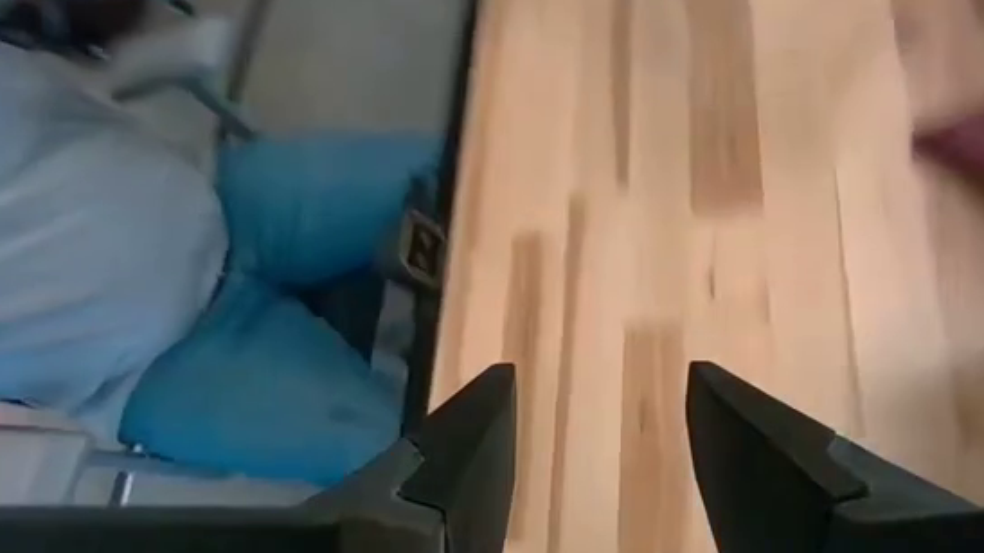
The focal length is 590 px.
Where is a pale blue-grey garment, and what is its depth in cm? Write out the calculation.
Position in the image: (92, 229)
Edges: (93, 98), (93, 429)
Size in pixels = 429 - 98 = 331 px
Physical size: about 43.1 cm
Distance from the camera = focal length * physical size / size in pixels = 590 * 43.1 / 331 = 76.8 cm
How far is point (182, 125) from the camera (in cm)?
97.5
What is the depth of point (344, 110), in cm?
185.0
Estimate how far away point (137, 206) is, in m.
0.758
